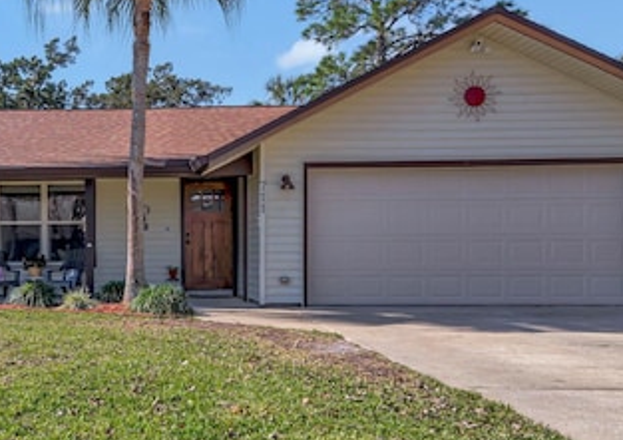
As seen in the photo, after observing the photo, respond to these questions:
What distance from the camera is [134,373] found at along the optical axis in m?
5.32

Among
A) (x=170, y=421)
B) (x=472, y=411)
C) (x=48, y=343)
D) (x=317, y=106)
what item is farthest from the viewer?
(x=317, y=106)

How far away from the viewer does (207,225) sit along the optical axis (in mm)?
12372

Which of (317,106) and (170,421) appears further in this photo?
(317,106)

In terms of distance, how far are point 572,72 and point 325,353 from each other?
7.24 m

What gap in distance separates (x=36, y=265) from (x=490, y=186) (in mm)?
8192

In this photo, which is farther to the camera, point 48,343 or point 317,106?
point 317,106

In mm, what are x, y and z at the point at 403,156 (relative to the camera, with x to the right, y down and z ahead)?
(1444, -1084, 11145)

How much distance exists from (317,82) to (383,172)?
58.6 feet

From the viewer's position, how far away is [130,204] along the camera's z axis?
9.75 metres

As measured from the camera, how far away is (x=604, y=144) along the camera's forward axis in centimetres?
1162

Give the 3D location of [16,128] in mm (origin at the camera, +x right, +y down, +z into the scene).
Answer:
(-6649, -2080, 13301)

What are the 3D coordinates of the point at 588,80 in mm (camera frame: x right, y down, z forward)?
(4405, -2316, 11509)

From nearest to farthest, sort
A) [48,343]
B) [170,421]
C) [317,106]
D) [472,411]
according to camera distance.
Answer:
[170,421] < [472,411] < [48,343] < [317,106]

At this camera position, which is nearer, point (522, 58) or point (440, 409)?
point (440, 409)

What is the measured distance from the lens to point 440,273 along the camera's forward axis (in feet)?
37.5

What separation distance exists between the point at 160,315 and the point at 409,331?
11.4 ft

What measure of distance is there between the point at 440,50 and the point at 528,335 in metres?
4.95

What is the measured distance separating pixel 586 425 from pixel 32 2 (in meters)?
9.07

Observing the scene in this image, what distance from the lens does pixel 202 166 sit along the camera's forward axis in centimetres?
1048

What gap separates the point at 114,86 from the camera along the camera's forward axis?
34.5 meters

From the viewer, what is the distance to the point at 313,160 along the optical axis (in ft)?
35.5

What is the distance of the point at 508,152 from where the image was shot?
37.5 ft
